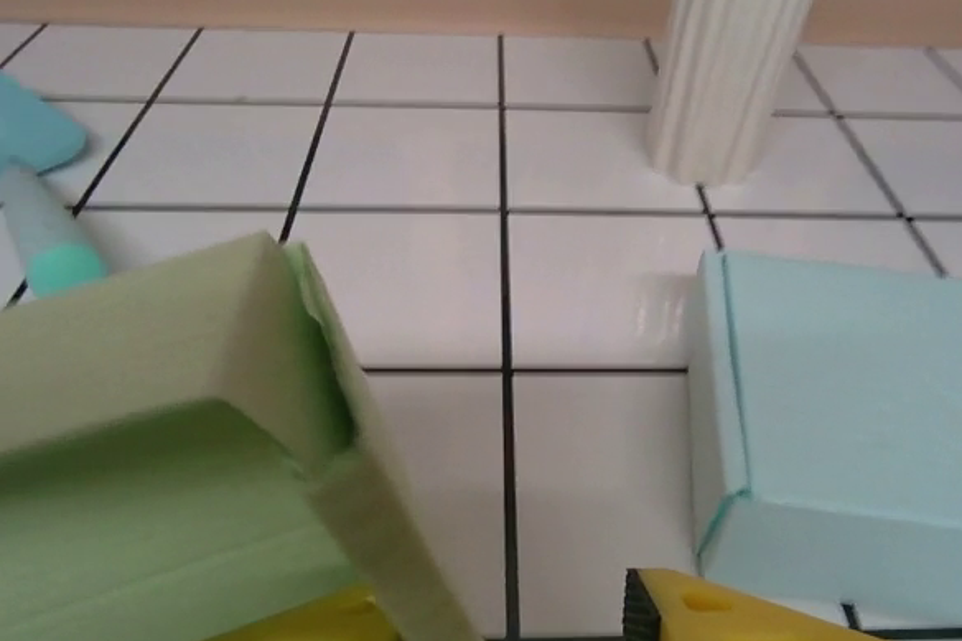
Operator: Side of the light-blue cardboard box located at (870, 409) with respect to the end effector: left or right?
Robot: right
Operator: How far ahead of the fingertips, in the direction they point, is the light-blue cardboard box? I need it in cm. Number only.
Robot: 9.5
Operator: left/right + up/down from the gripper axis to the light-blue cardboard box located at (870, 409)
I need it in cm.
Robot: right by 9.9, down by 2.3
